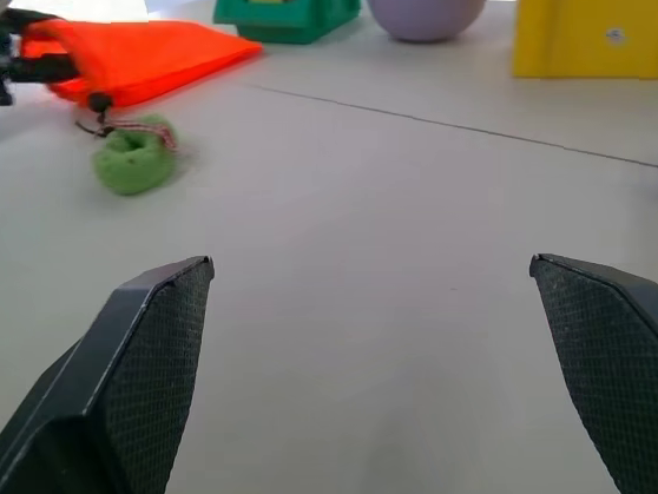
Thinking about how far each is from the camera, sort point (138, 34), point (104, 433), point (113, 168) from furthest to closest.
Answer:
point (138, 34)
point (113, 168)
point (104, 433)

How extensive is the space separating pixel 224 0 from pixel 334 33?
135 millimetres

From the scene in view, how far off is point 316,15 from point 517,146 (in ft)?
1.114

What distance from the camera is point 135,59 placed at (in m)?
0.415

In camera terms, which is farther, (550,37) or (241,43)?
(241,43)

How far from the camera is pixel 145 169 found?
28.8 cm

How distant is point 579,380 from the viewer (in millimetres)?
81

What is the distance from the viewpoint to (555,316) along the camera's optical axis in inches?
3.61

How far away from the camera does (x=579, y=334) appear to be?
0.270 ft

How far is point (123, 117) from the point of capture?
395mm

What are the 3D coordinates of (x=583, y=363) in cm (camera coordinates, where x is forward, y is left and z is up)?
(8.1, -4.5, -2.0)

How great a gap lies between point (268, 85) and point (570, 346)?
409 millimetres

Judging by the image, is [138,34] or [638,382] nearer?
[638,382]

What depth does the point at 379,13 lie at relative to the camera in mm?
478

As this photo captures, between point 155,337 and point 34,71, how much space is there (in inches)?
16.69

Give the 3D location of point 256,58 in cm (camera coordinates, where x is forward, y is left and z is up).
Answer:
(51.2, 8.0, 20.9)

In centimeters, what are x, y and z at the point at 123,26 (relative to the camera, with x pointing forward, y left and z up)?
(42.7, 19.1, 20.5)

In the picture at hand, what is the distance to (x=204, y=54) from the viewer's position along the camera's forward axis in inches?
18.49

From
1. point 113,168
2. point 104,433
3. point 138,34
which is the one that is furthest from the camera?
point 138,34

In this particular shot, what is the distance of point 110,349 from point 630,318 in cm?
7.5

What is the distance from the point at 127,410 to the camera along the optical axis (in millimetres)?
62

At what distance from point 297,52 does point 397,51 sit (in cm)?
11.2

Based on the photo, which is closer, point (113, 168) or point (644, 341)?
point (644, 341)
